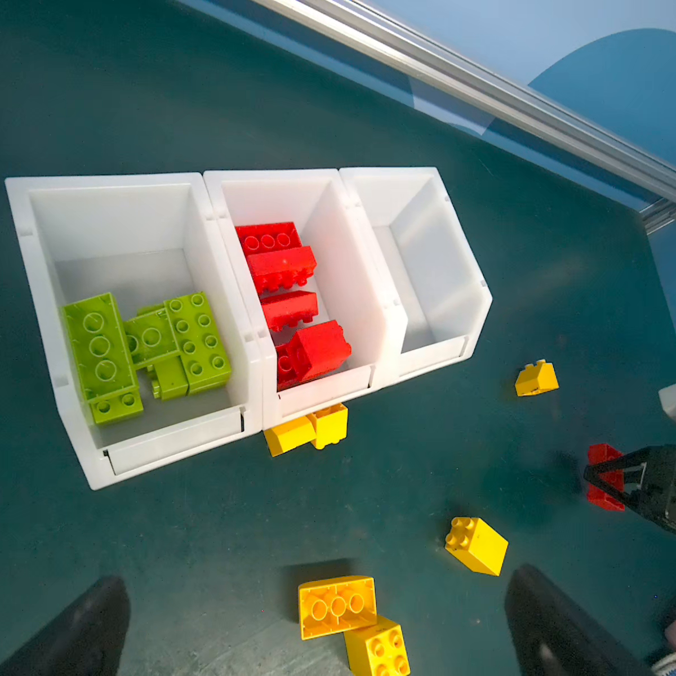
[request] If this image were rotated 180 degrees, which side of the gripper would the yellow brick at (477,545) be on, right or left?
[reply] left
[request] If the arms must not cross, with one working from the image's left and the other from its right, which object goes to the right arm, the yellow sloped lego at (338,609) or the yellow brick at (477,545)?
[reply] the yellow brick
